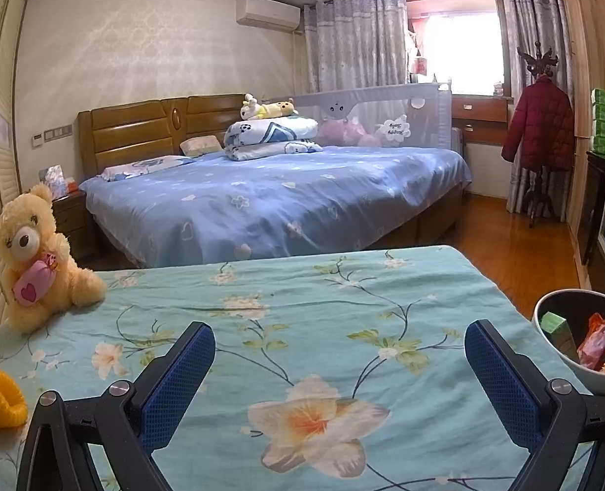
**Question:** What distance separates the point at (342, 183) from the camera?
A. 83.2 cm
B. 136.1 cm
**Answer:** A

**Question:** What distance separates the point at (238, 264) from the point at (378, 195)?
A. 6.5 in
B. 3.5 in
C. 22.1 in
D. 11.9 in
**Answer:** C

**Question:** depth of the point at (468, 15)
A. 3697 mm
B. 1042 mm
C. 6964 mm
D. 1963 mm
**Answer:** D

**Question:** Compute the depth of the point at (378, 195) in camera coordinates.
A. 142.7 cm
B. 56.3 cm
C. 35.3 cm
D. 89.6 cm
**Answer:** D

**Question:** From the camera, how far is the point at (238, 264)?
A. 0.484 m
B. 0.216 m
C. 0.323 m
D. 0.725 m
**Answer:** A

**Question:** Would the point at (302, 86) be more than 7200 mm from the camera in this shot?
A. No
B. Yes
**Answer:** A

